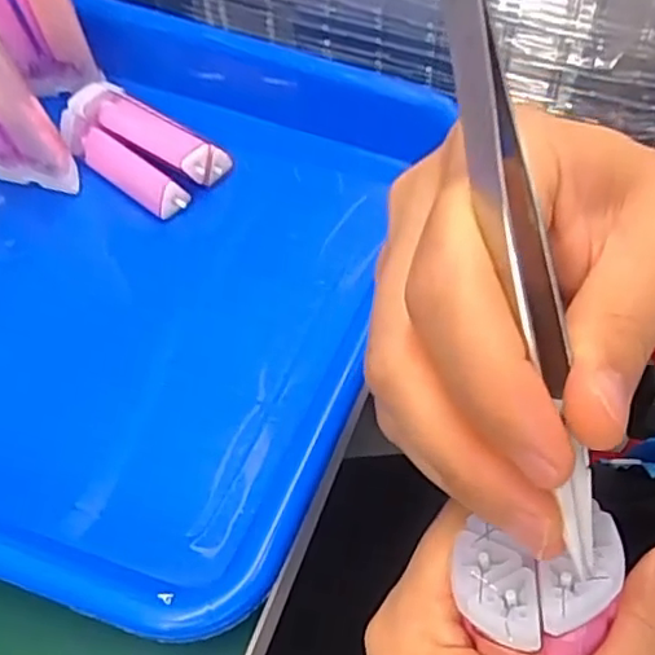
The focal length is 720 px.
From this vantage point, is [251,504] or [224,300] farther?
[224,300]

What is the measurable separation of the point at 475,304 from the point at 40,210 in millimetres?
262

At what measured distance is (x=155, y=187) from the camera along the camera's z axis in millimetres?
329

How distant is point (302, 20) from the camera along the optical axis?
0.371 metres

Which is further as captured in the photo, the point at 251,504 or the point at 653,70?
the point at 653,70

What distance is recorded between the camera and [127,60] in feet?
1.258

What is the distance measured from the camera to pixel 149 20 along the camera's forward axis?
1.222 feet

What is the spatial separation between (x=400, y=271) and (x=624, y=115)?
22.8cm

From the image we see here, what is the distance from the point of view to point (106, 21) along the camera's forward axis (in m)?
0.378

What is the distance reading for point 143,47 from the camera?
0.378 metres

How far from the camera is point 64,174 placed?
0.341m

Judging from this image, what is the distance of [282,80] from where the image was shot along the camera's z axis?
35.8cm

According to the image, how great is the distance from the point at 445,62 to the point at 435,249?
9.68 inches

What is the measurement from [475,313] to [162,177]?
0.224m

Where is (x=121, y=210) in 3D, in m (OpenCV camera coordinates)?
(-0.084, -0.044, 0.338)

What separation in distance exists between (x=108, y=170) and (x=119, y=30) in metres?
0.073

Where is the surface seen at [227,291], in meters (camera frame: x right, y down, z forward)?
(-0.038, -0.010, 0.309)

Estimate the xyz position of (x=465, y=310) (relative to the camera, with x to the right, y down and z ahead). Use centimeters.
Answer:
(2.5, -0.2, 12.9)

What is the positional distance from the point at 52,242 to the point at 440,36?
18.7cm

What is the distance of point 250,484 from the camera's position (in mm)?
254
